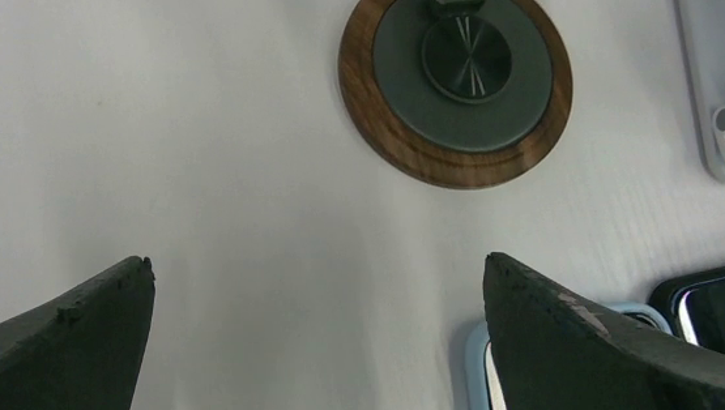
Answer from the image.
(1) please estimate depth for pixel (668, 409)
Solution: 7.2 centimeters
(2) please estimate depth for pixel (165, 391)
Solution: 18.0 centimeters
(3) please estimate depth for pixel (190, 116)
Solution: 20.2 centimeters
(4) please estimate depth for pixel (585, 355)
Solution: 9.4 centimeters
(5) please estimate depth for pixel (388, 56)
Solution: 21.3 centimeters
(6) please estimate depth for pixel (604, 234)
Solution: 22.2 centimeters
